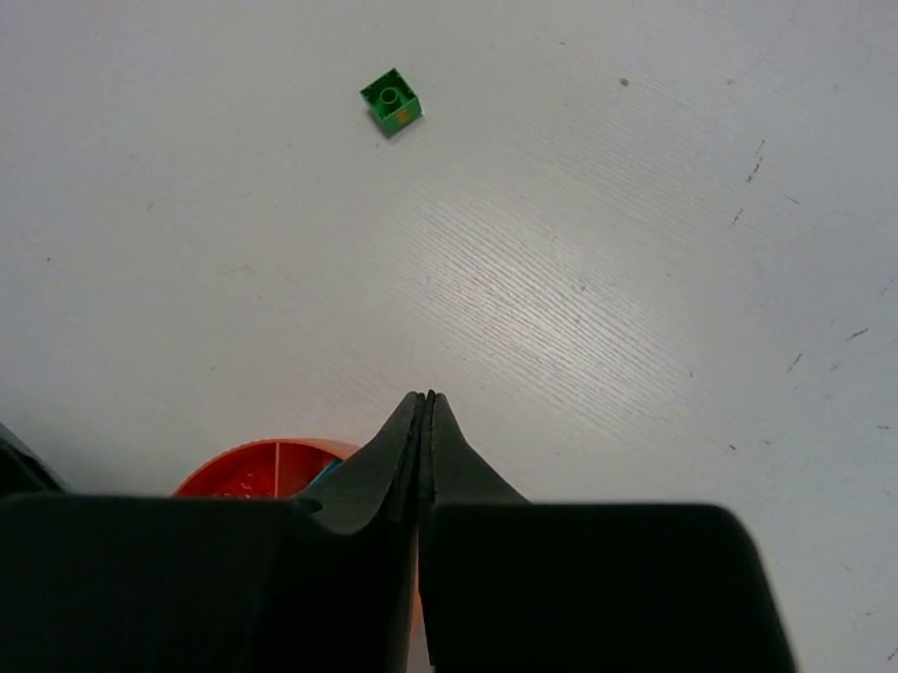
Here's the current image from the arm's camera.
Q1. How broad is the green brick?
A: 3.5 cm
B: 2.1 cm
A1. A

